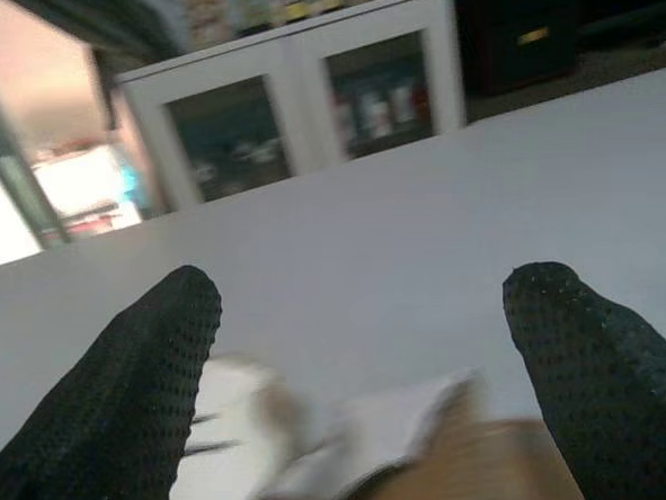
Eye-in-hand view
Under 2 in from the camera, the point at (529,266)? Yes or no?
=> no
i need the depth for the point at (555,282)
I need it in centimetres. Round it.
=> It's roughly 9 cm from the lens.
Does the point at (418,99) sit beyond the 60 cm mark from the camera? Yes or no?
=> yes
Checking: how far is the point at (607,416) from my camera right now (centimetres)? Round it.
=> 7 cm or so.
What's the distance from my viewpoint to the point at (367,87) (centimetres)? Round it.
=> Roughly 98 cm from the viewpoint.
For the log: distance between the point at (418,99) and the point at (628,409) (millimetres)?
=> Around 1018 mm.
